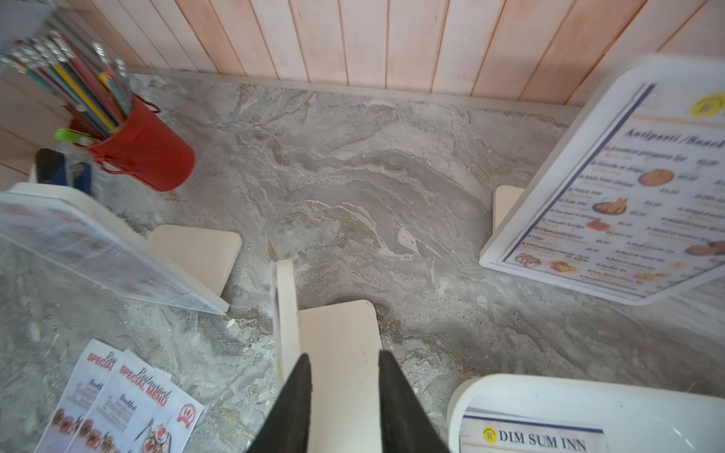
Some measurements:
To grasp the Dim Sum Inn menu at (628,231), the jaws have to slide right.
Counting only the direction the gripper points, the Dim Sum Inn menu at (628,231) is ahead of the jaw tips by 130 mm.
